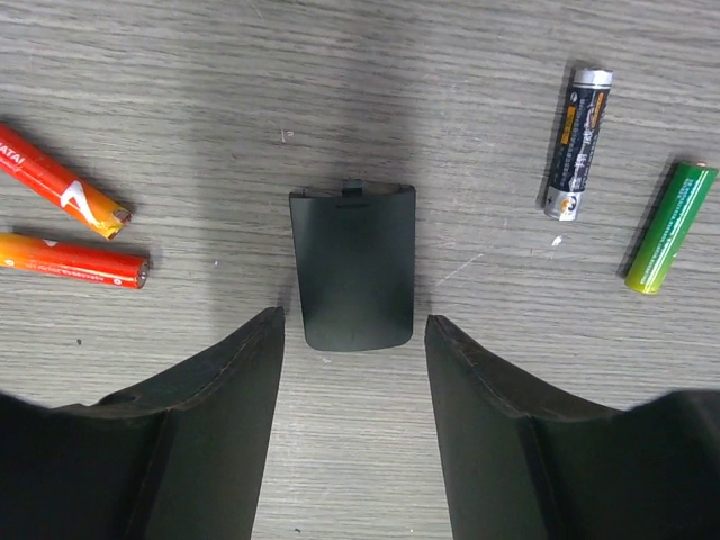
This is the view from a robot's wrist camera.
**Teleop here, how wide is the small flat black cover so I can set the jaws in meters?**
0.038 m

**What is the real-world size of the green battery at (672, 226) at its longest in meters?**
0.043 m

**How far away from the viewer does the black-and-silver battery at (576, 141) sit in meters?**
0.123 m

